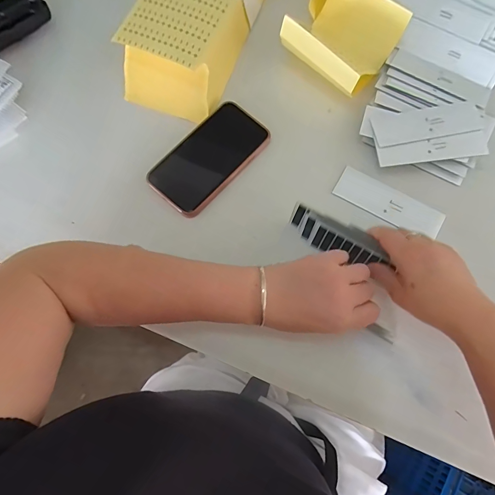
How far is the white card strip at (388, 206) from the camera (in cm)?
44.0
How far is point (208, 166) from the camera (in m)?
0.429
